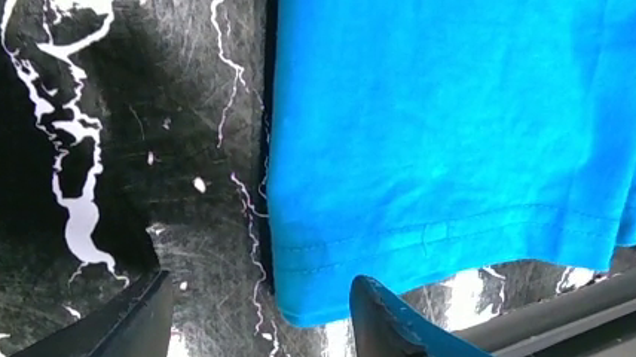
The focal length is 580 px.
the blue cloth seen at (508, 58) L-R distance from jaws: right 7.3 cm
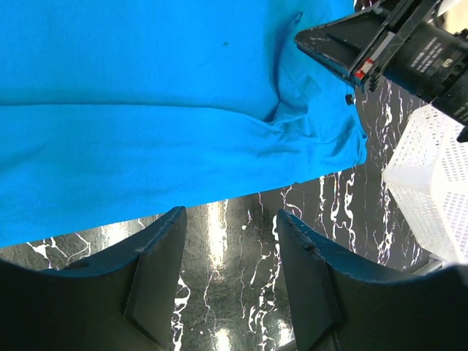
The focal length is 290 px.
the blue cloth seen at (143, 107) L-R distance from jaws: left 8.5 cm
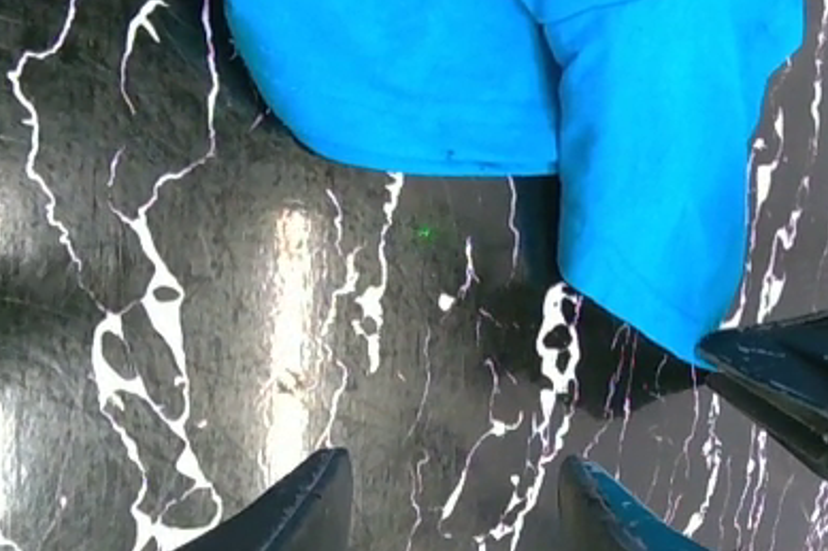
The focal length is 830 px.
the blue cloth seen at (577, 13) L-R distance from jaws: right 3.7 cm
